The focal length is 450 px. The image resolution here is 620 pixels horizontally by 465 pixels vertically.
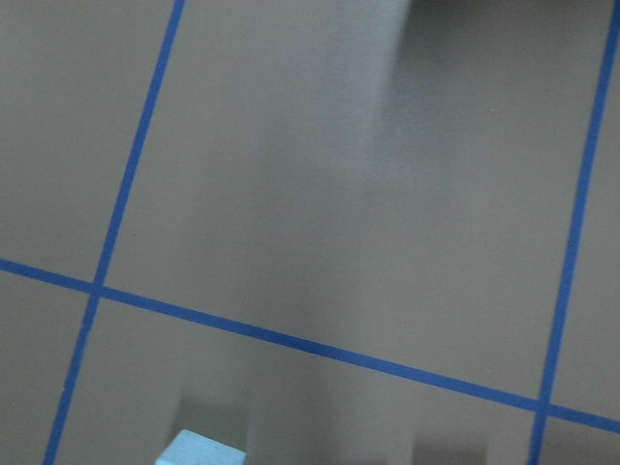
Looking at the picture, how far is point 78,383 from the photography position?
400 mm

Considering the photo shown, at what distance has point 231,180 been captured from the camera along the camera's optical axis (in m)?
0.411

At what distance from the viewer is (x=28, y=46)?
0.435 meters

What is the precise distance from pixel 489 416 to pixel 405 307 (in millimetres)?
115

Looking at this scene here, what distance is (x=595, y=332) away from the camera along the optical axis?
15.09 inches

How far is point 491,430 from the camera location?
38.0 cm

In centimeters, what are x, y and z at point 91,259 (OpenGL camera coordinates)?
(-20.1, -2.6, -41.0)

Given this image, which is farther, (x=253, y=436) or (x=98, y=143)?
(x=98, y=143)

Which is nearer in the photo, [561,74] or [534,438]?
[534,438]

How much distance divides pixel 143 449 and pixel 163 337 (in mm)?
98

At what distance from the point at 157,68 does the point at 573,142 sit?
39.0 cm

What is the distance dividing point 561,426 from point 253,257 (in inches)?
11.87

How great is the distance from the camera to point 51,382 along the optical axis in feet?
1.316

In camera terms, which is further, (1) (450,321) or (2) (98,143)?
(2) (98,143)

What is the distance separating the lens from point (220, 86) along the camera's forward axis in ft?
1.380

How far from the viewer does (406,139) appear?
0.407 metres

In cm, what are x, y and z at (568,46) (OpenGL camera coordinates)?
(23.6, 17.0, -40.8)

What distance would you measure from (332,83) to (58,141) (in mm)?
265

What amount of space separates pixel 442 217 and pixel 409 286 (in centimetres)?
6.8

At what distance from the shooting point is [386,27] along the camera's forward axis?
0.418m

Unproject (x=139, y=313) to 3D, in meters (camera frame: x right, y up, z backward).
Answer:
(-0.154, -0.074, -0.403)
